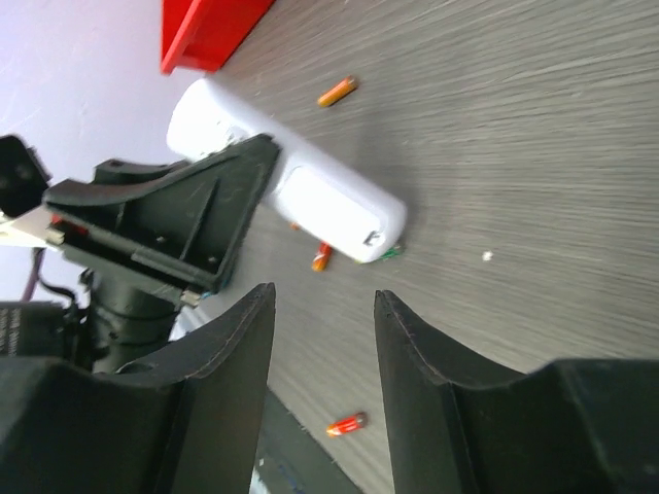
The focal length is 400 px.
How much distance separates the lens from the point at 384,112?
279mm

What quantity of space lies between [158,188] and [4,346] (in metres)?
0.127

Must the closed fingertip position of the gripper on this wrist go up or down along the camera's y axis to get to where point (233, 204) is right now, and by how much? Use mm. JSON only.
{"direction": "up", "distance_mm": 41}

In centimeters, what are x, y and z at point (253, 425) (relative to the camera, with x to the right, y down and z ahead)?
(-2.1, 4.9, 10.9)

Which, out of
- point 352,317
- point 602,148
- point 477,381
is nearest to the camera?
point 477,381

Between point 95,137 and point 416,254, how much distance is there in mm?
608

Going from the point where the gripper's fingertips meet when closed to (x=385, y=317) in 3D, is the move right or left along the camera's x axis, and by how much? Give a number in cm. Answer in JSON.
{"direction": "right", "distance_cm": 1.8}

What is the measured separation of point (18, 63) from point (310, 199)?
0.609m

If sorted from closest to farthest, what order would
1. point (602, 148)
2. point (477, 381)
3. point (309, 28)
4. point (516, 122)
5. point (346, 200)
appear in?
point (477, 381)
point (602, 148)
point (516, 122)
point (346, 200)
point (309, 28)

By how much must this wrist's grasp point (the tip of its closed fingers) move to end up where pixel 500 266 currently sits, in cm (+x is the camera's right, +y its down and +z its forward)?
(8.8, -0.8, 5.3)

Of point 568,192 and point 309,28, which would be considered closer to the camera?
point 568,192

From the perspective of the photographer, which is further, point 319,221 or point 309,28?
point 309,28

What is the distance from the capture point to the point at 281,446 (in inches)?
15.57

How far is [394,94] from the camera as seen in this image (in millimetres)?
271

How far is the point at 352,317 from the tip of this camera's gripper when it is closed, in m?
0.161

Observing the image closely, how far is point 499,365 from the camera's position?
76mm

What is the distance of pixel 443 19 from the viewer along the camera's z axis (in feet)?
0.776

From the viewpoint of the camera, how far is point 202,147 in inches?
8.38

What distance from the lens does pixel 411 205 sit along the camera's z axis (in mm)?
256

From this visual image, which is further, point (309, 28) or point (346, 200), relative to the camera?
point (309, 28)

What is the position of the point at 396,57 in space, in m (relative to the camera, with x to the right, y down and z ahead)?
(0.044, -0.127, 0.269)

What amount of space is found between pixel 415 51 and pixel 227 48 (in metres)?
0.352

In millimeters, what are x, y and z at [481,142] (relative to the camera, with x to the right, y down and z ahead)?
(80, -55, 213)

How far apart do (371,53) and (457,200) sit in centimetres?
14.0

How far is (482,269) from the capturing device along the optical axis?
21.1cm

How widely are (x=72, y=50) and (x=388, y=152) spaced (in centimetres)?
58.8

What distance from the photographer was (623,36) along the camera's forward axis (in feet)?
0.520
